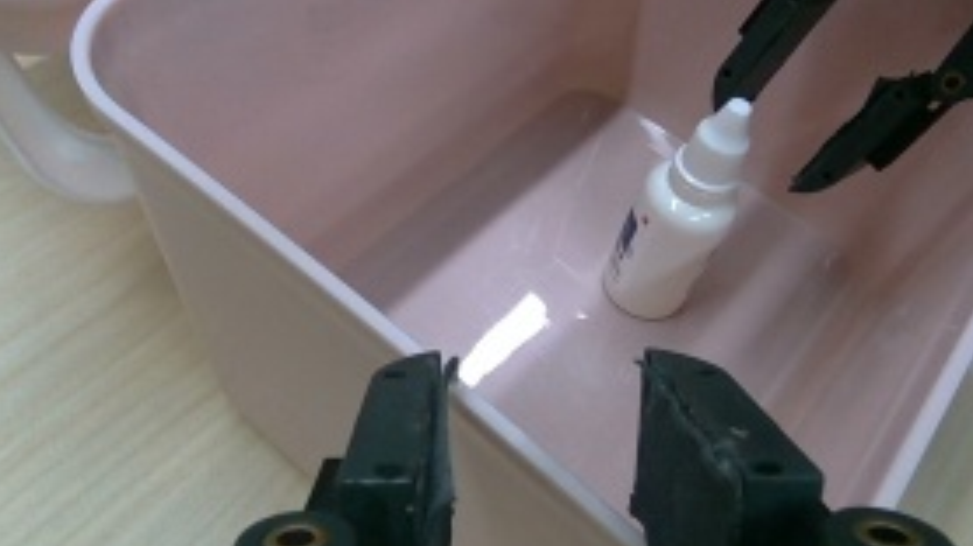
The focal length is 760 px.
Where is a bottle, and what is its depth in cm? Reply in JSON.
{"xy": [680, 215], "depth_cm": 22.7}
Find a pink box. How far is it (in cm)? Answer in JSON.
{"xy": [397, 106], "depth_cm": 23.3}
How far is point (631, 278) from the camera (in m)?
0.25
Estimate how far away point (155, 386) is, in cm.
23.7
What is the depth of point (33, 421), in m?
0.23
